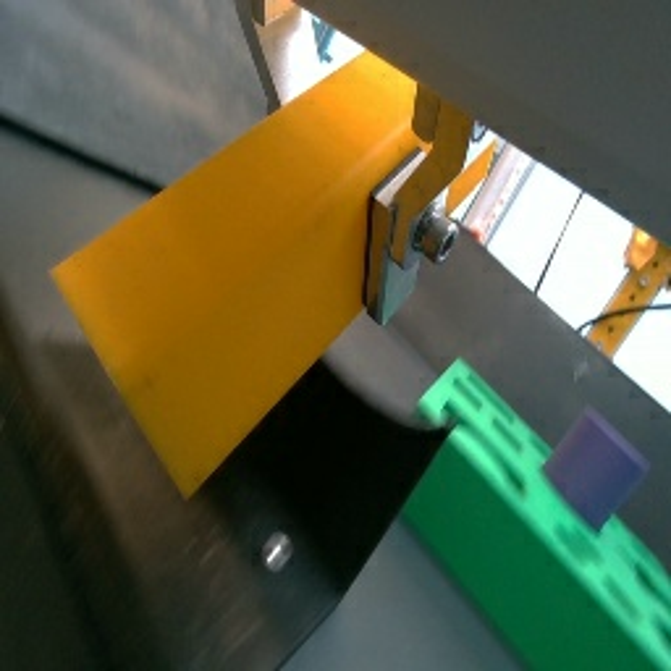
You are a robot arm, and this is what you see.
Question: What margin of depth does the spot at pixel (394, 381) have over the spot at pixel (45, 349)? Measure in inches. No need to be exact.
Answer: 11

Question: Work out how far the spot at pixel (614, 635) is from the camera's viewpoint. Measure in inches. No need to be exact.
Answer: 8

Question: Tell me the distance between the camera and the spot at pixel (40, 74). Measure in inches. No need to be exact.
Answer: 11

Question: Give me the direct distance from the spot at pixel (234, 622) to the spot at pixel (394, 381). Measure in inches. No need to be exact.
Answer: 13

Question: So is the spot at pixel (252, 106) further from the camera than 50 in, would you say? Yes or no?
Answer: no

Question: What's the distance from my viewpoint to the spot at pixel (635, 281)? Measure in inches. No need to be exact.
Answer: 21

